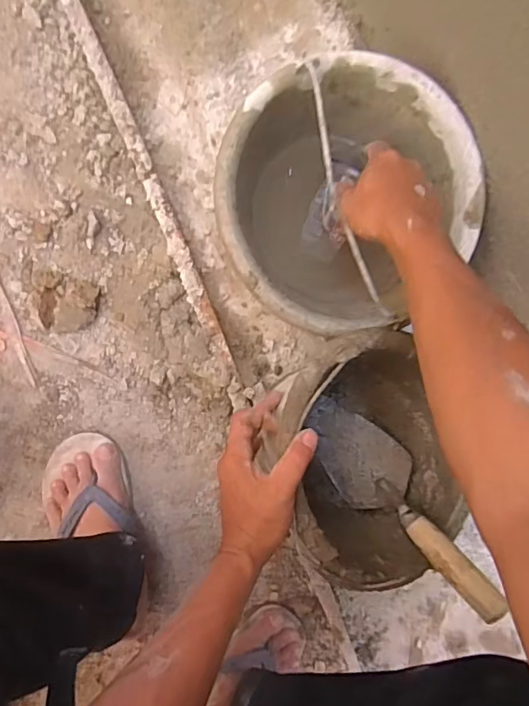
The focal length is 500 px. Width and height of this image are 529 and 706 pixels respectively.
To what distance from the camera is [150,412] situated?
662 millimetres

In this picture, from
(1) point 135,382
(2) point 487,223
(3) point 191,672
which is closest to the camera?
(3) point 191,672

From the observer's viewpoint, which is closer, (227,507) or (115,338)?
(227,507)

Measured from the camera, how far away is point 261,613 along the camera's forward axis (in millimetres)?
698

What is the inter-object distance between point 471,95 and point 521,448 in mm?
350

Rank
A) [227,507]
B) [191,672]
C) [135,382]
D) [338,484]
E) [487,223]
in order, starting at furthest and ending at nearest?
[135,382], [338,484], [487,223], [227,507], [191,672]

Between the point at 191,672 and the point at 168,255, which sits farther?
the point at 168,255

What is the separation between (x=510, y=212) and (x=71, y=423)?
56.0cm

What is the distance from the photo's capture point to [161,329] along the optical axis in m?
0.637

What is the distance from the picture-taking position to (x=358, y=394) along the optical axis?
2.001 feet

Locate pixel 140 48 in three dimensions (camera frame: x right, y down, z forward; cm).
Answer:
(-15.0, -36.5, 61.6)

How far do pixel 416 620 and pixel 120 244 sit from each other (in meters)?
0.662

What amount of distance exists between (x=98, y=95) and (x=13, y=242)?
0.678 ft

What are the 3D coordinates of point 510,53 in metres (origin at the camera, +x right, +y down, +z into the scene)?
(0.192, -0.233, 0.409)

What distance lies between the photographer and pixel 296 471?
0.425 m

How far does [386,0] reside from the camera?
1.834 feet

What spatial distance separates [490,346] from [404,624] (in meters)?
0.561

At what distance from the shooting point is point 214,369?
0.616 meters

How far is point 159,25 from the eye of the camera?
0.615 m

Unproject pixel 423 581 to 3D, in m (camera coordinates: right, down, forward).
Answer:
(0.229, 0.331, 0.718)

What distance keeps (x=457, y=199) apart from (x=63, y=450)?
1.771 ft

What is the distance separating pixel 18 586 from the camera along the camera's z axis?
1.198 ft

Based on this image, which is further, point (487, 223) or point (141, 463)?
point (141, 463)
